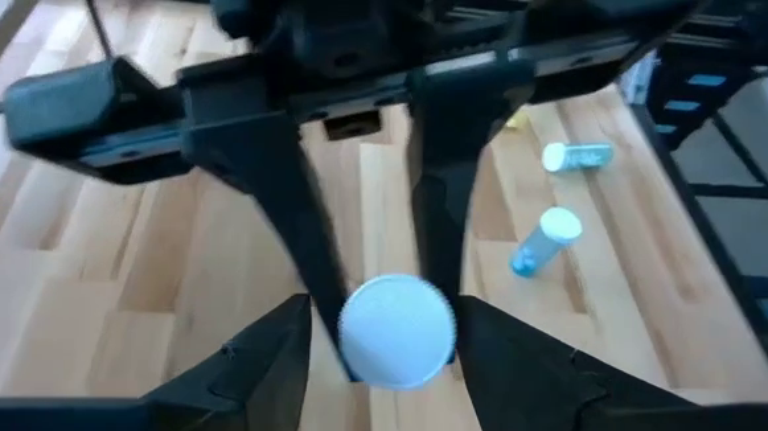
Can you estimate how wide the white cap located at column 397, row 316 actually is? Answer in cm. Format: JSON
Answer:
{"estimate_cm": 2.7}
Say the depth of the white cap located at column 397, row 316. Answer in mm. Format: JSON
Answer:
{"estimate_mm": 101}
